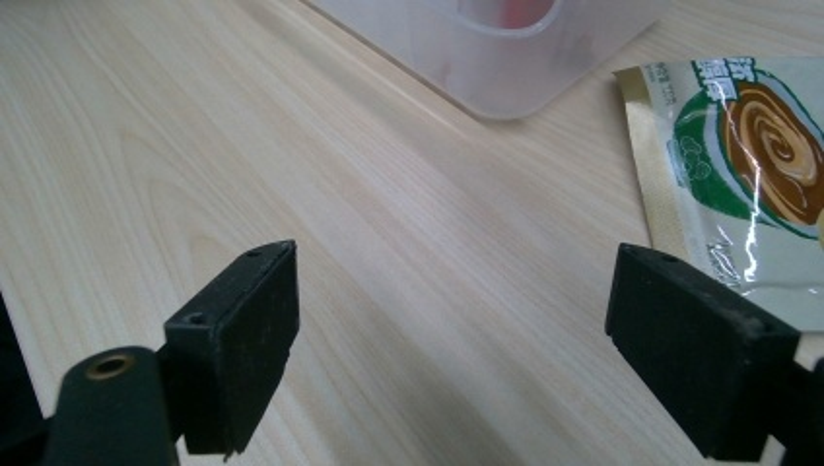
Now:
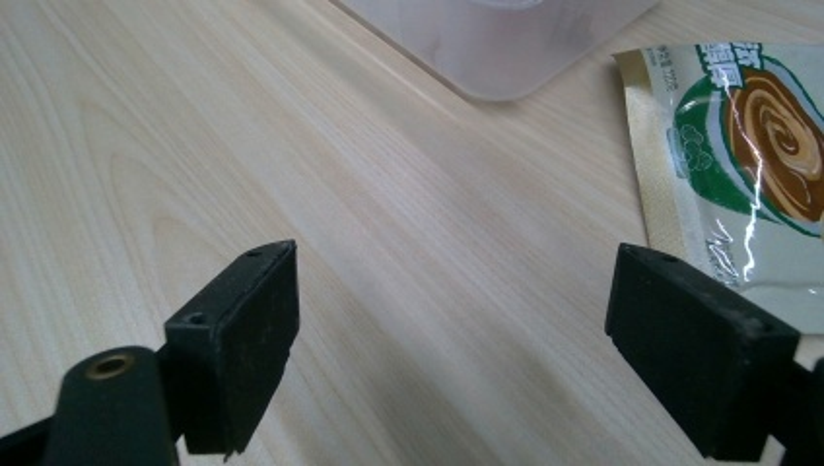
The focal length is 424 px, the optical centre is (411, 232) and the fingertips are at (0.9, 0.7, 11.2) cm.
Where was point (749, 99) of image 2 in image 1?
[744, 111]
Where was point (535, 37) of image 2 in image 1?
[538, 61]
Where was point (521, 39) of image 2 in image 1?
[525, 63]
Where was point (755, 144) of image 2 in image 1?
[751, 153]
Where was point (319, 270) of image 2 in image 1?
[341, 280]
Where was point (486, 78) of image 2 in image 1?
[494, 99]
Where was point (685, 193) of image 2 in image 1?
[686, 201]
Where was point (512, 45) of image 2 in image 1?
[517, 69]
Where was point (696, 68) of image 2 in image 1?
[693, 83]
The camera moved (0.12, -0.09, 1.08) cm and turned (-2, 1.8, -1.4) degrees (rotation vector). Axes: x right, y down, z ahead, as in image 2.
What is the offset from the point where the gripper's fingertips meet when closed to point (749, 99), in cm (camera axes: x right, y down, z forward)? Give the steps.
Same point in image 1: (744, 111)
Lens distortion: small
Without the rotation = (744, 111) rotated by (2, -1.8, 1.4) degrees = (729, 106)
Disparity in x = 729 - 749 = -20 px
Pixels from centre = 729 - 411 = 318 px
Depth = (focal length · move right - pixels from centre · move ahead) / disparity = (424 · 0.12 - 318 · 1.08) / (-20) = (50.88 - 343.44) / (-20) = -292.56 / (-20) = 14.6 cm
Right of the camera ≈ 11.8 cm
Down from the camera ≈ -4.6 cm
From the fingertips = (right, down, depth) - fingertips = (11.8, -4.6, 14.6) - (0.9, 0.7, 11.2) = (10.9, -5.3, 3.4) cm
If I closed now, would that point be between the fingertips? no
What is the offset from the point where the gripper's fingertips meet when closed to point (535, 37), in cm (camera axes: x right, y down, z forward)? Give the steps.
Same point in image 1: (538, 61)
Lens distortion: small
Without the rotation = (538, 61) rotated by (2, -1.8, 1.4) degrees = (530, 48)
Disparity in y = 48 - 37 = 11 px
Pixels from centre = 48 - 232 = -184 px
Depth = (focal length · move down - pixels from centre · move ahead) / disparity = (424 · (-0.09) - (-184) · 1.08) / 11 = (-38.16 - (-198.72)) / 11 = 160.56 / 11 = 14.6 cm
Right of the camera = (x - centre x) · depth / focal length = (535 - 411) · 14.6 / 424 = 4.3 cm
Down from the camera = (y - centre y) · depth / focal length = (37 - 232) · 14.6 / 424 = -6.7 cm
From the fingertips = (right, down, depth) - fingertips = (4.3, -6.7, 14.6) - (0.9, 0.7, 11.2) = (3.4, -7.4, 3.4) cm
If I closed now, would that point be between the fingertips? no
